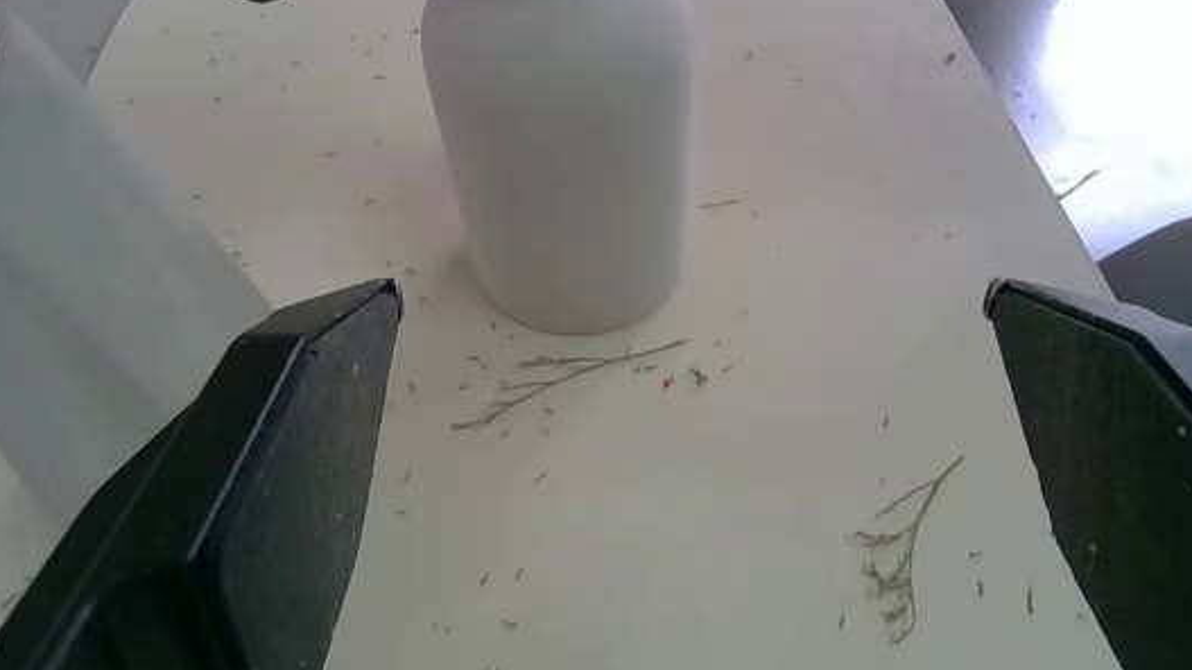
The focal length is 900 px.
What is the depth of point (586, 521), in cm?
25.0
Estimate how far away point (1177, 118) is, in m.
1.396
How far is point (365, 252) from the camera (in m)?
0.323
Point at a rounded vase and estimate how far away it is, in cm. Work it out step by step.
Pixel: (559, 107)
Edges: (428, 81), (690, 81)
Size in the image = 690 − 428 = 262 px
True size ≈ 7.2 cm
Depth = focal length × true size / size in the image = 900 × 7.2 / 262 = 24.7 cm
